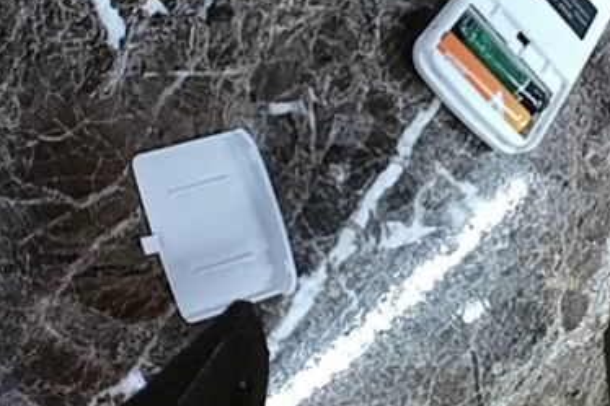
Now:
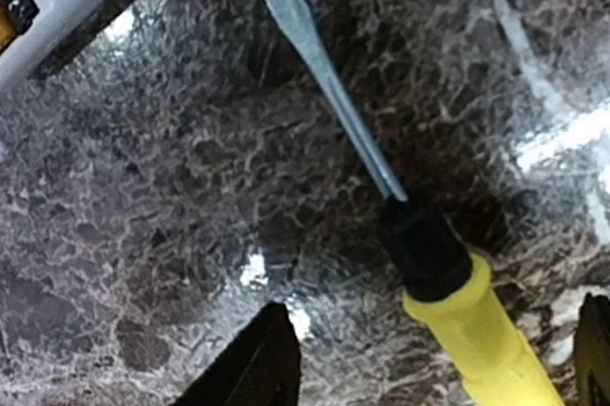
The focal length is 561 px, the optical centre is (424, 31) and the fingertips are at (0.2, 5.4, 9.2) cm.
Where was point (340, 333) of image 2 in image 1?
out of view
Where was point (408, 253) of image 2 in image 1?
out of view
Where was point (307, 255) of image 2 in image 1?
out of view
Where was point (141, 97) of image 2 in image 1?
[565, 141]
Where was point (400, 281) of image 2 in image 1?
out of view
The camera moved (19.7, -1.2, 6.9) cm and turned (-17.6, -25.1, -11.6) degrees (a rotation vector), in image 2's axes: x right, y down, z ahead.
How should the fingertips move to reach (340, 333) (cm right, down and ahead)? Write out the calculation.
Match in image 1: out of view, so can't triangulate
Depth by eye ≈ 11.7 cm
Right of the camera ≈ -2.0 cm
Down from the camera ≈ 7.0 cm
Offset = (right, down, depth) - fingertips = (-2.0, 7.0, 11.7) - (0.2, 5.4, 9.2) = (-2.2, 1.6, 2.5) cm
Between the fingers? no
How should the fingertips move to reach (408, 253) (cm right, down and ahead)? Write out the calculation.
Match in image 1: out of view, so can't triangulate
Depth by eye ≈ 10.0 cm
Right of the camera ≈ -0.3 cm
Down from the camera ≈ 4.2 cm
Offset = (right, down, depth) - fingertips = (-0.3, 4.2, 10.0) - (0.2, 5.4, 9.2) = (-0.5, -1.2, 0.8) cm
Between the fingers? maybe
